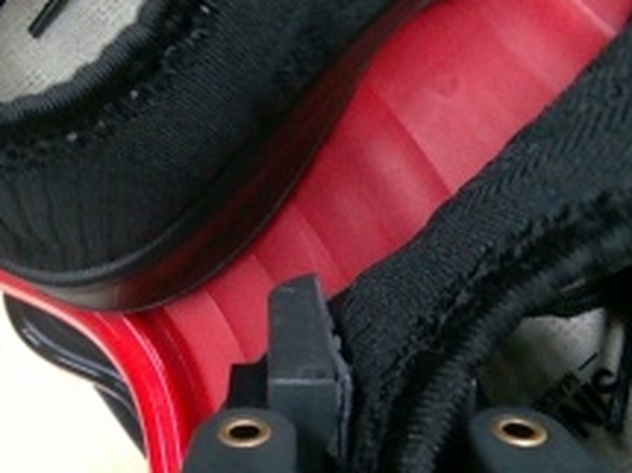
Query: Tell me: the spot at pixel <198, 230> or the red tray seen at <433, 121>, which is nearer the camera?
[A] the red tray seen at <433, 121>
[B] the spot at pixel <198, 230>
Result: [B]
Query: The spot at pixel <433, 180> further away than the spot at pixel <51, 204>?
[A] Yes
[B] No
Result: [A]
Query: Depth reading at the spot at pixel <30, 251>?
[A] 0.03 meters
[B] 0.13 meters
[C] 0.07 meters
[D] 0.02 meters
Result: [B]
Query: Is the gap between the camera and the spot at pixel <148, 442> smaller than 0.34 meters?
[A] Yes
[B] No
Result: [A]
